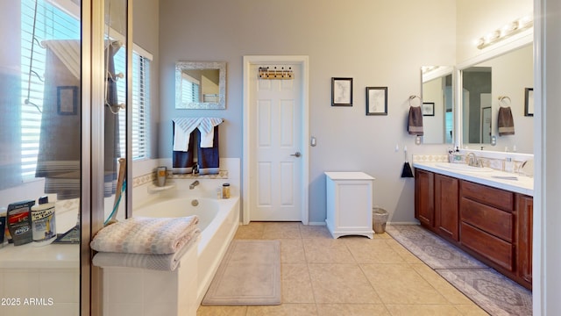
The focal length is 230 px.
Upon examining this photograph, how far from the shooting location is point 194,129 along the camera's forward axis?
9.64 feet

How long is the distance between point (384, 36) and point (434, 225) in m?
2.39

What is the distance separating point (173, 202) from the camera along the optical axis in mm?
2746

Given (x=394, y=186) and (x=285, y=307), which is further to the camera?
(x=394, y=186)

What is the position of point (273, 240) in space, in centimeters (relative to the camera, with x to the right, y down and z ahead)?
(-7, 91, 258)

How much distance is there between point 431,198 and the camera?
271 cm

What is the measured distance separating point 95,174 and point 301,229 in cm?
240

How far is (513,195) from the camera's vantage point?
5.74ft

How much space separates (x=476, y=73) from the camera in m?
2.76

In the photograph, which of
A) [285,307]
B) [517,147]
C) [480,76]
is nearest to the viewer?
[285,307]

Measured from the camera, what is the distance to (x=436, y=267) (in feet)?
6.73

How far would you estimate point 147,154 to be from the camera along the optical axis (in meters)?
2.84

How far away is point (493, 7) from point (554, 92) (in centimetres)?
247

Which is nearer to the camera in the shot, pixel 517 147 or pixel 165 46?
pixel 517 147

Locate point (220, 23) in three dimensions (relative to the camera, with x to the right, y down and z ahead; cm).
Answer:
(-77, -173, 300)

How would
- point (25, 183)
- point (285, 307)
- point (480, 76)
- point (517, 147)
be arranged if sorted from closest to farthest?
point (25, 183), point (285, 307), point (517, 147), point (480, 76)

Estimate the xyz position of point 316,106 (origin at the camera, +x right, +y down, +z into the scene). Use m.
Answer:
(0.46, -0.67, 3.04)

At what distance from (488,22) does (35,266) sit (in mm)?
4184

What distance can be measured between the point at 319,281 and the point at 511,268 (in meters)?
1.45

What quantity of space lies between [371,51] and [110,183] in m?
3.13

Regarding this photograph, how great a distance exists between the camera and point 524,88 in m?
2.19

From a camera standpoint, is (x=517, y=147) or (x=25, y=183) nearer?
(x=25, y=183)

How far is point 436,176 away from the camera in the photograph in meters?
2.63
